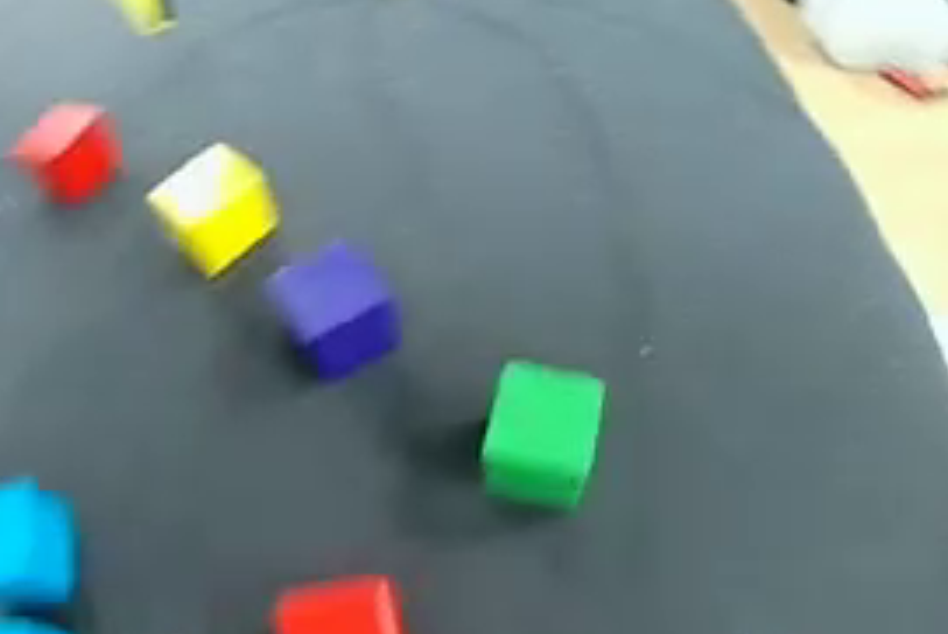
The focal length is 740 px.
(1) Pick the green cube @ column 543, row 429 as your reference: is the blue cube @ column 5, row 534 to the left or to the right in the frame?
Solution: Left.
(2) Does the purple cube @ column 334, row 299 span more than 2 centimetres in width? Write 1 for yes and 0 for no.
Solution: 1
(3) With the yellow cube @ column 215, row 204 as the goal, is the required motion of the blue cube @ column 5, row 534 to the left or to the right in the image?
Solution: Right.
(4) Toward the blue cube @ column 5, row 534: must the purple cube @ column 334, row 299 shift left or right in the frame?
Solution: Left.
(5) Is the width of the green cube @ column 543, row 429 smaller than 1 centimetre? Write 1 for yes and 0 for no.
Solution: 0
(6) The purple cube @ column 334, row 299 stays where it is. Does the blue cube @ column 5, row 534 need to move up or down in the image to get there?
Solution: Up.
